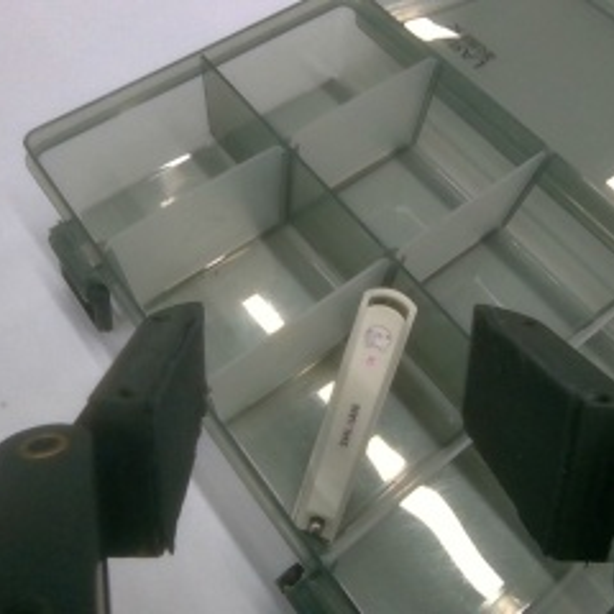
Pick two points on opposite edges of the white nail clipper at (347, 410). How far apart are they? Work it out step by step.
Actual size ~ 1.3 cm
Opposite edges: (327, 404), (376, 420)
Size in the image = sqrt((376 - 327)**2 + (420 - 404)**2) = 52 px
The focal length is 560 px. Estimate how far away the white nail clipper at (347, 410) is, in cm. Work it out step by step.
Depth = focal length * actual size / size in the image = 560 * 1.3 / 52 = 14.0 cm
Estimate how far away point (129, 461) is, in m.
0.068
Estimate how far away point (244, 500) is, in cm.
16.2
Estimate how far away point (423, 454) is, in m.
0.169
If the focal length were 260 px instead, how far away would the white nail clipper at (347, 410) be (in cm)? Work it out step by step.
Depth = focal length * actual size / size in the image = 260 * 1.3 / 52 = 6.5 cm
